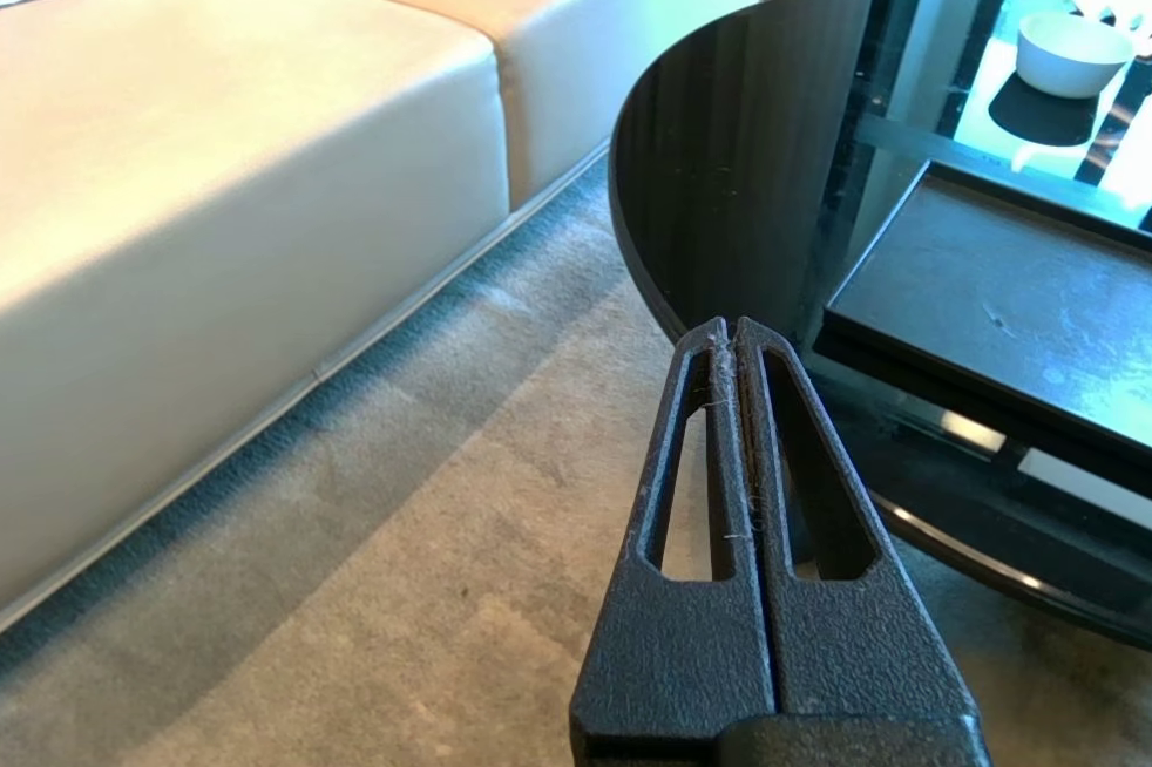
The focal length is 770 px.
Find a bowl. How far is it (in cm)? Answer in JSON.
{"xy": [1073, 48], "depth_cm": 85.3}
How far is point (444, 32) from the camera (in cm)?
92.0
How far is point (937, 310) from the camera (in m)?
0.563
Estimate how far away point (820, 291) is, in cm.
57.5
